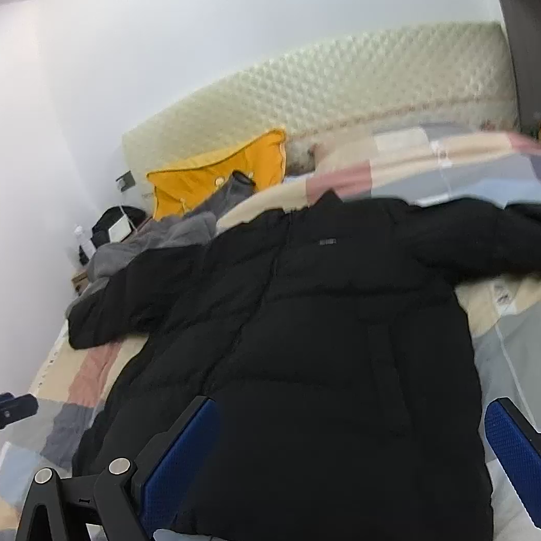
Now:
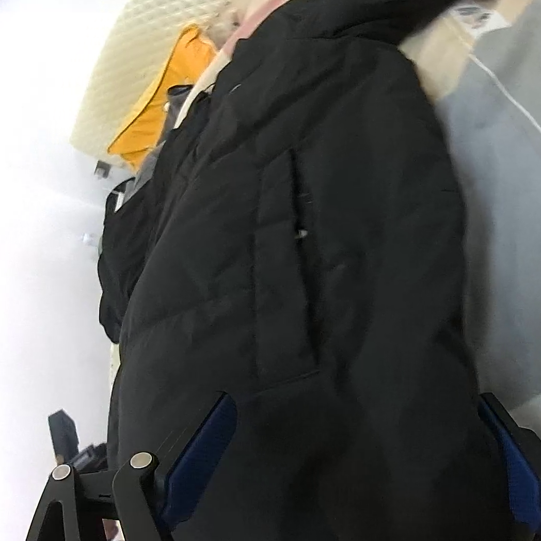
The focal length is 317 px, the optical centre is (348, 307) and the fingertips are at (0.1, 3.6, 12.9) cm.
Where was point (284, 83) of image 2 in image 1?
[389, 278]
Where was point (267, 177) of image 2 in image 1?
[372, 333]
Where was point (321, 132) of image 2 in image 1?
[409, 325]
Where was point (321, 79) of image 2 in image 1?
[412, 290]
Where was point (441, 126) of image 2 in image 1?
[474, 353]
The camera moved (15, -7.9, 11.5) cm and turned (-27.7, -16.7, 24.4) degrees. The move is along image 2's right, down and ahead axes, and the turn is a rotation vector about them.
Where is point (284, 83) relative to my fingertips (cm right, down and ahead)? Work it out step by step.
Match in image 1: (389, 278)
Lens distortion: too large to triangulate
Depth by eye ≈ 19.5 cm
Right of the camera ≈ -5.0 cm
Down from the camera ≈ -17.1 cm
Offset = (right, down, depth) - fingertips = (-5.0, -17.1, 19.5) - (0.1, 3.6, 12.9) = (-5.1, -20.7, 6.6) cm
Between the fingers? no
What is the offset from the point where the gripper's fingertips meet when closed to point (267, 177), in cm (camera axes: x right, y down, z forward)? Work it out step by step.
Match in image 1: (372, 333)
Lens distortion: large, but it has little effect on this depth
Corrected for the turn = (372, 333) rotated by (27.7, 16.7, -24.4) degrees = (450, 135)
Parallax in x = 450 - 267 = 183 px
Pixels from centre = 450 - 348 = 102 px
Depth = (focal length · move right - pixels from centre · move ahead) / parallax = (317 · 15 - 102 · 11.5) / 183 = (4755 - 1173) / 183 = 3582 / 183 = 19.6 cm
Right of the camera ≈ -5.5 cm
Down from the camera ≈ -8.7 cm
Offset = (right, down, depth) - fingertips = (-5.5, -8.7, 19.6) - (0.1, 3.6, 12.9) = (-5.6, -12.3, 6.7) cm
Between the fingers? no
